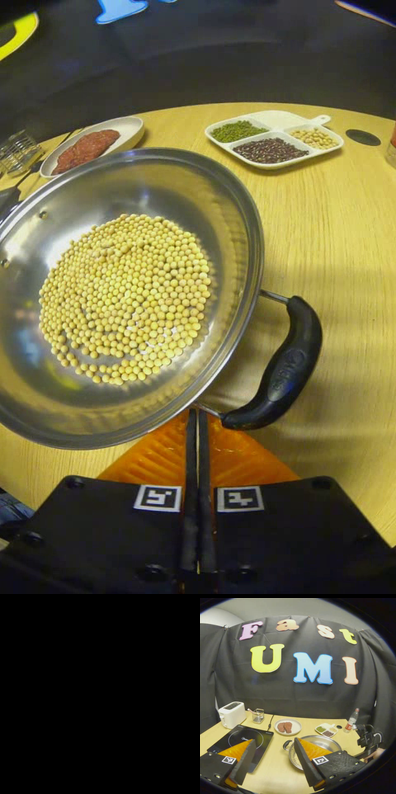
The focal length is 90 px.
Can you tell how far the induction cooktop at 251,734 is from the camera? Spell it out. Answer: forty-three centimetres
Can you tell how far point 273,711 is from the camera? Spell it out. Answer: eighty-six centimetres
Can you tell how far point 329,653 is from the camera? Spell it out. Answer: seventy-three centimetres
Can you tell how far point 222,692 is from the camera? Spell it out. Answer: seventy-five centimetres
